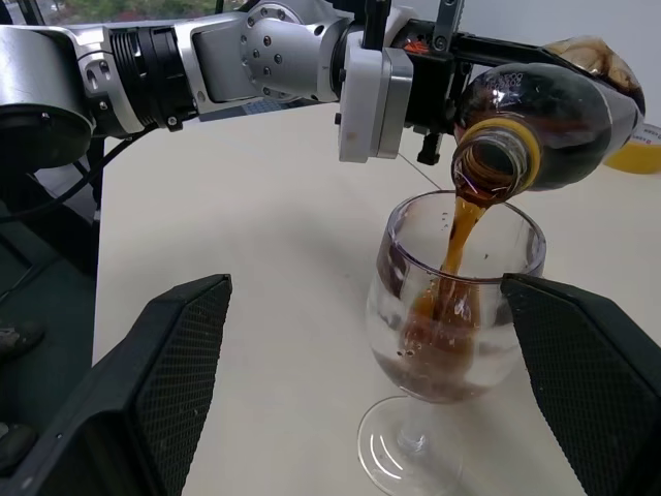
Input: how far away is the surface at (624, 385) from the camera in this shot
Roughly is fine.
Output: 6 centimetres
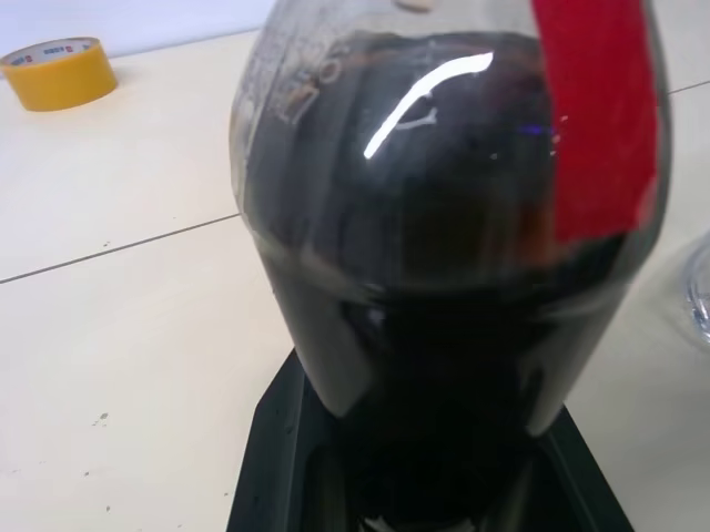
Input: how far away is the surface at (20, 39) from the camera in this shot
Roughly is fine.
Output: 45 centimetres
